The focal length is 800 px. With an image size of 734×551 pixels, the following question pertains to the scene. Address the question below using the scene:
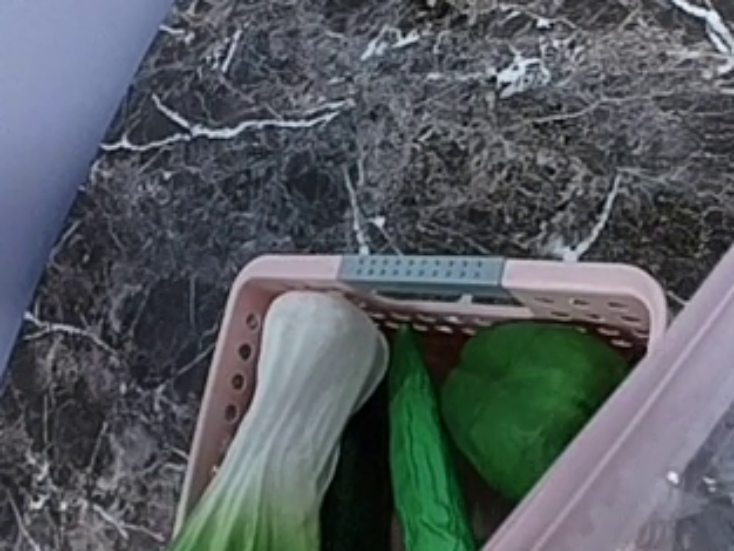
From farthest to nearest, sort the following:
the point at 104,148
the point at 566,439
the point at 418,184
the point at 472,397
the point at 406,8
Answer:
the point at 104,148 → the point at 406,8 → the point at 418,184 → the point at 472,397 → the point at 566,439

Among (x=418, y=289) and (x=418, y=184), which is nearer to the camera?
(x=418, y=289)

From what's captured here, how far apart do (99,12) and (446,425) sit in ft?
1.828

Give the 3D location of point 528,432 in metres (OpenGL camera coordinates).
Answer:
(0.056, -0.056, -0.276)

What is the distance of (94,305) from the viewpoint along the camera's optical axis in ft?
1.983

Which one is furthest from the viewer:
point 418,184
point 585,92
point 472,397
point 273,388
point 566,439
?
point 418,184

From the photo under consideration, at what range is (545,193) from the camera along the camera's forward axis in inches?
15.45

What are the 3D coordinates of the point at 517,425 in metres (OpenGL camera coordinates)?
(0.053, -0.054, -0.281)

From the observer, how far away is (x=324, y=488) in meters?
0.337

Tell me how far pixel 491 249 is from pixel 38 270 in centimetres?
49.0

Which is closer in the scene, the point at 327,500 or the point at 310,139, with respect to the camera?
the point at 327,500

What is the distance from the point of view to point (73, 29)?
688 mm

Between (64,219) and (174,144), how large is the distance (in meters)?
0.187

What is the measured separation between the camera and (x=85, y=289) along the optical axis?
619 mm

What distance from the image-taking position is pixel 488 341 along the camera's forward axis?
329mm

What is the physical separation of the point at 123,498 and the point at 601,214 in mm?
359

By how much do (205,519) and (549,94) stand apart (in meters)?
0.271

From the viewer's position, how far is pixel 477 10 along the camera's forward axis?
1.521 feet

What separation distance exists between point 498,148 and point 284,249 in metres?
0.149

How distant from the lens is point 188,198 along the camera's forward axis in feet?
1.871

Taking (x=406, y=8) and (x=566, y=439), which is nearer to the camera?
(x=566, y=439)

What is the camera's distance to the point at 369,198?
0.463 metres

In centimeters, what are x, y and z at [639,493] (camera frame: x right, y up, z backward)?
(4.3, -3.5, -12.1)
